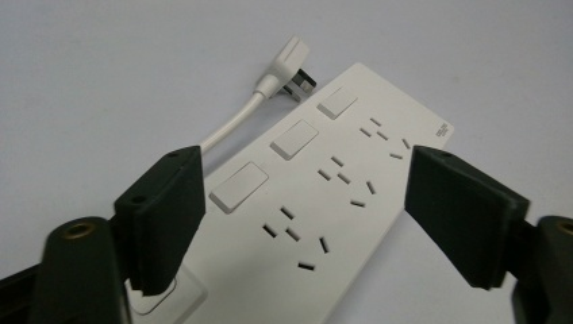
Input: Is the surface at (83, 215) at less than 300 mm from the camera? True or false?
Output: True
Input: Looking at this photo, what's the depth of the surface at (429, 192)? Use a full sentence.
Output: From where the picture was taken, the surface at (429, 192) is about 91 mm away.
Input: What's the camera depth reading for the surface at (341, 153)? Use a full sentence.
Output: The surface at (341, 153) has a depth from the camera of 172 mm.
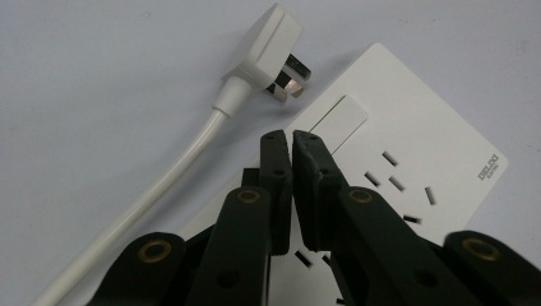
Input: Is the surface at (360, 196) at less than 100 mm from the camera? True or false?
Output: True
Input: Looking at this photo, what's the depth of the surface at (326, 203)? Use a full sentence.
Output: From where the picture was taken, the surface at (326, 203) is about 78 mm away.
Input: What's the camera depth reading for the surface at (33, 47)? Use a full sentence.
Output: The surface at (33, 47) has a depth from the camera of 140 mm.
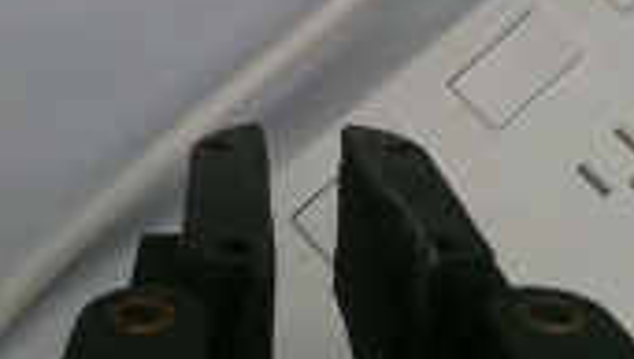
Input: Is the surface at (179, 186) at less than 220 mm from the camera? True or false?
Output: True
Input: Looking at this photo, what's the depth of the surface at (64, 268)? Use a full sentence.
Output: From where the picture was taken, the surface at (64, 268) is about 155 mm away.
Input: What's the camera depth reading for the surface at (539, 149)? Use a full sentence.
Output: The surface at (539, 149) has a depth from the camera of 165 mm.
